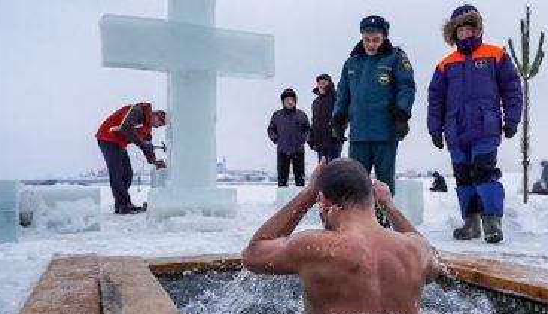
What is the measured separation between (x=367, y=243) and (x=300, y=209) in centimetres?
42

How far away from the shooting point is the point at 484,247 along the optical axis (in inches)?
197

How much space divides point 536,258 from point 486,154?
4.41 feet

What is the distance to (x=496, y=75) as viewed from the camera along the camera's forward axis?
5.40 m

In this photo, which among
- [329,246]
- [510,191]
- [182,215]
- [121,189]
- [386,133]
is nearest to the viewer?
[329,246]

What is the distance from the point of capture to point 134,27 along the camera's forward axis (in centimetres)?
748

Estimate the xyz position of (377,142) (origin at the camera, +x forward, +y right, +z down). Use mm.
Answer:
(5522, 1035, -140)

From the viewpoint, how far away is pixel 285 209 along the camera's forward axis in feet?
8.09

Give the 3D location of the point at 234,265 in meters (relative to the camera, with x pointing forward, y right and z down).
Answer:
(4.10, -0.29, 0.81)

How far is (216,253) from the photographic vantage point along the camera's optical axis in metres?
4.44

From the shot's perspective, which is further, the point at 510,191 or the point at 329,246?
the point at 510,191

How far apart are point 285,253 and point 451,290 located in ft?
5.15

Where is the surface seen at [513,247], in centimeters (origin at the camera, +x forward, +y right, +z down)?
(499, 223, 84)

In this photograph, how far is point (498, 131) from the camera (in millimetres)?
5343

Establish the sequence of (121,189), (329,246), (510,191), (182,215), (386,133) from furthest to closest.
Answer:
(510,191) > (121,189) > (182,215) > (386,133) > (329,246)

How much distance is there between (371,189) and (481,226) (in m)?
4.03

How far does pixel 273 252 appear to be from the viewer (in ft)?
7.57

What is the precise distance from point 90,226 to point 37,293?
435cm

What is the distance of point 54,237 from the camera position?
246 inches

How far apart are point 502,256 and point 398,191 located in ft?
9.81

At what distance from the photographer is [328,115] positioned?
9.13m

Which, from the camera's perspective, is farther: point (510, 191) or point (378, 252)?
point (510, 191)

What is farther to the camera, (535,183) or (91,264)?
(535,183)
